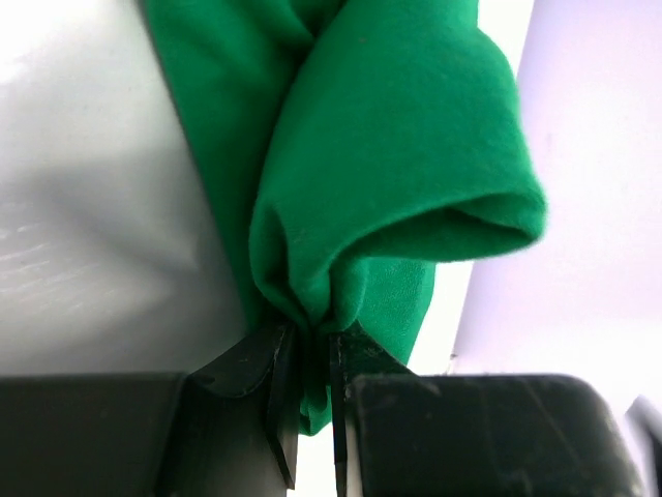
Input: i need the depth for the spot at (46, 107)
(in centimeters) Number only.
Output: 7
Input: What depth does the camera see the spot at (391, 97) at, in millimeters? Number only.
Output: 103
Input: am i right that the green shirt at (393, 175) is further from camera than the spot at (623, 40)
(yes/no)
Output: No
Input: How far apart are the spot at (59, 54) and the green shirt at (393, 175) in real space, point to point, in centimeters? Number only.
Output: 7
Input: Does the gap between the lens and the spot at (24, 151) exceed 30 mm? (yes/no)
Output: Yes
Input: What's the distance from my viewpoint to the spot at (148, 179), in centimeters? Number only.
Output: 9
